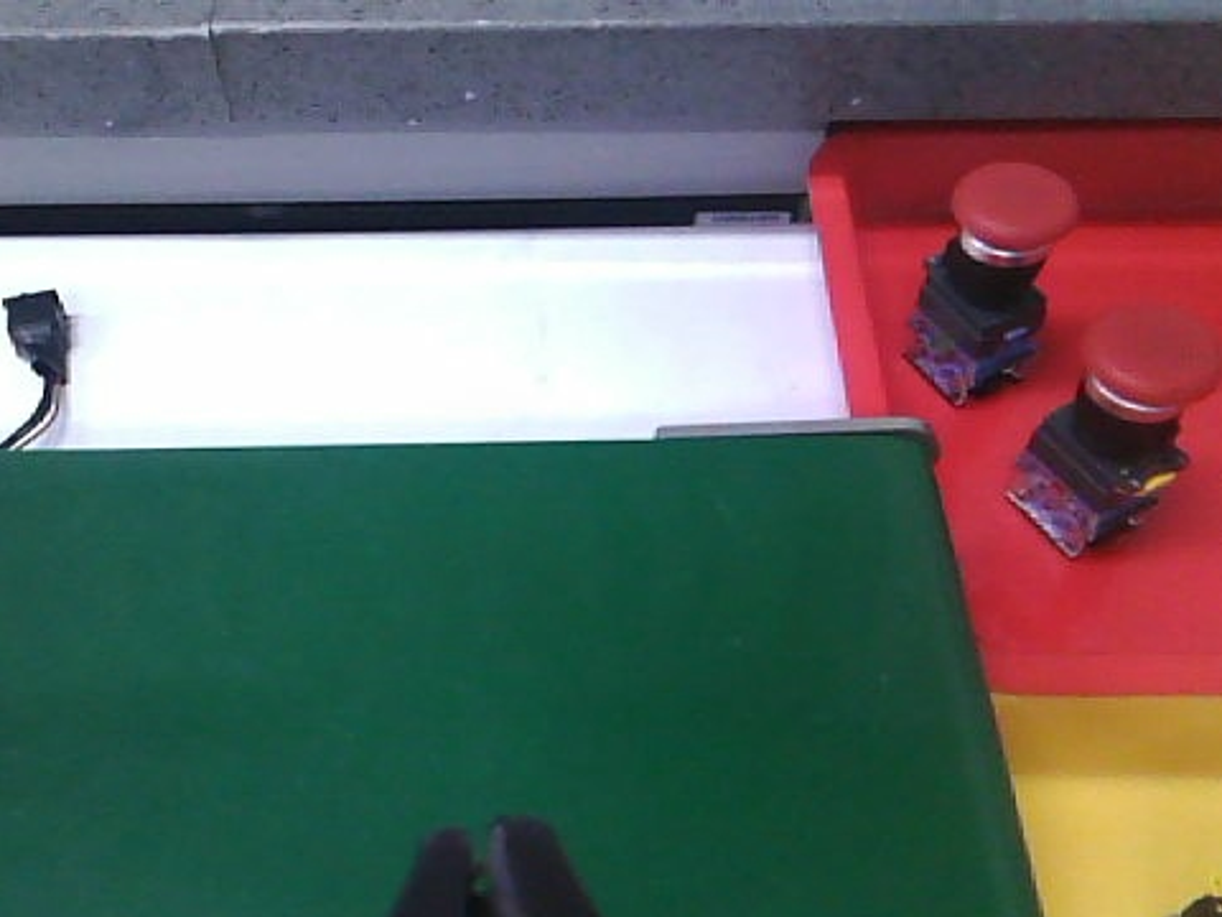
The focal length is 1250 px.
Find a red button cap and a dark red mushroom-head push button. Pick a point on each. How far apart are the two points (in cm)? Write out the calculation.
Red button cap: at (1014, 205), depth ≈ 39.1 cm
Dark red mushroom-head push button: at (981, 306), depth ≈ 41.7 cm
Gap across the image ≈ 2.6 cm
Depth gap = 41.7 - 39.1 = 2.6 cm
Total distance = √(gap across the image² + depth gap²) = √(2.6² + 2.6²) = 3.7 cm
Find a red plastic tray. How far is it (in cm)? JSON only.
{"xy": [1190, 205], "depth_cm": 48.3}
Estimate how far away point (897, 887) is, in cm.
28.1
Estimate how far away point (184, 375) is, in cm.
47.8
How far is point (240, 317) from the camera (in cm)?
49.5
